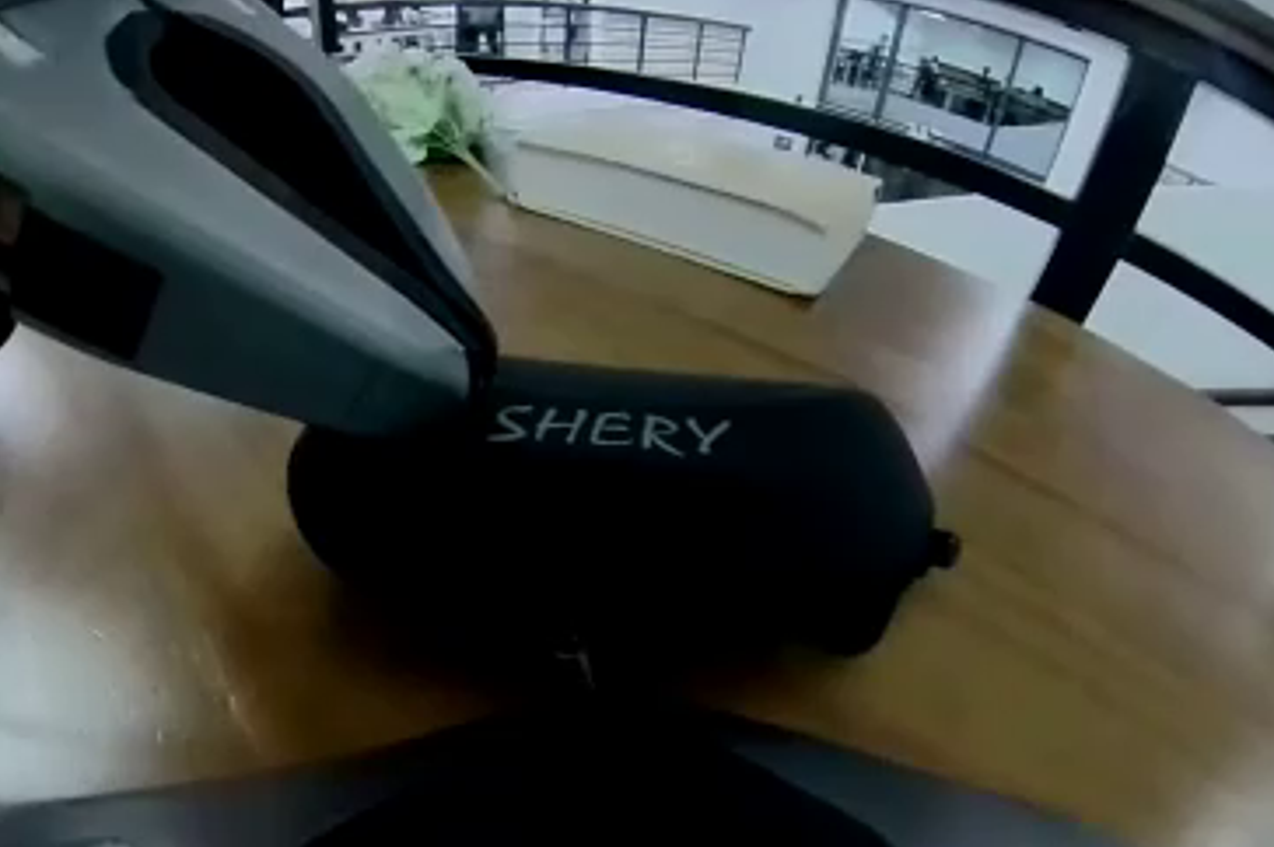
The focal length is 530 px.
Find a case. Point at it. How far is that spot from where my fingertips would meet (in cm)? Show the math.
Where the fingertips would meet: pixel (592, 696), depth: about 10.7 cm
Case: pixel (638, 509), depth: about 10.9 cm
Ahead = object depth - fingertip depth = 10.9 - 10.7 = 0.2 cm
Right of the fingertips: about 1.0 cm
Down from the fingertips: about -4.0 cm
Straight-line distance = sqrt(ahead^2 + right^2 + down^2) = sqrt(0.2^2 + 1.0^2 + (-4.0)^2) = 4.1 cm
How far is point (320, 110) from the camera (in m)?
0.09
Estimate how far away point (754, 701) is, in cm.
11.9
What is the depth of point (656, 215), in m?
0.29
